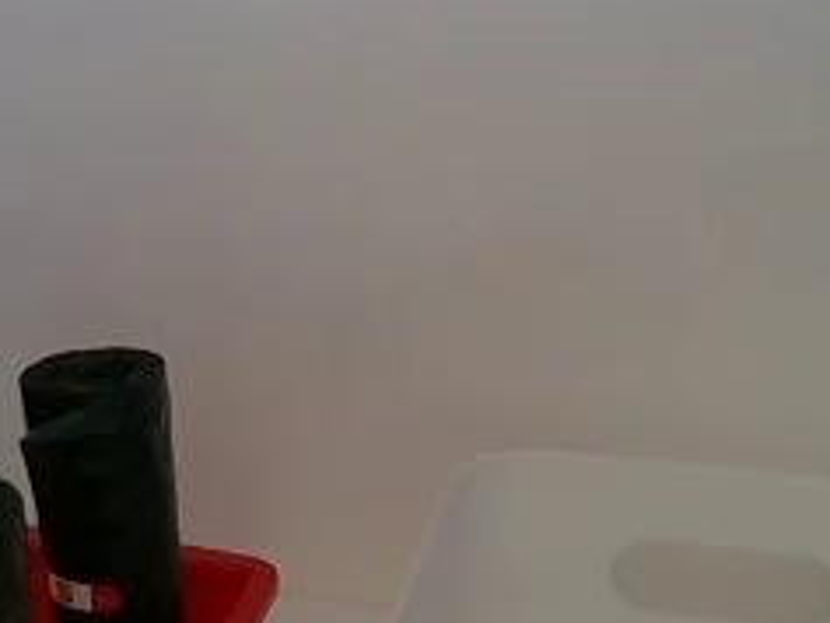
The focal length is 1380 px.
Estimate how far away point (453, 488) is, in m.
0.463
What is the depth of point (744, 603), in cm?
48.1
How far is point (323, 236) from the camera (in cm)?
55.6
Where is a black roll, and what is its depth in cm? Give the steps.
Location: (99, 432)
Edges: (53, 580), (179, 571)
Size in pixels = sqrt((179 - 53)**2 + (580 - 571)**2) = 126 px
Actual size ~ 4.1 cm
Distance from the camera = focal length * actual size / size in pixels = 1380 * 4.1 / 126 = 44.9 cm
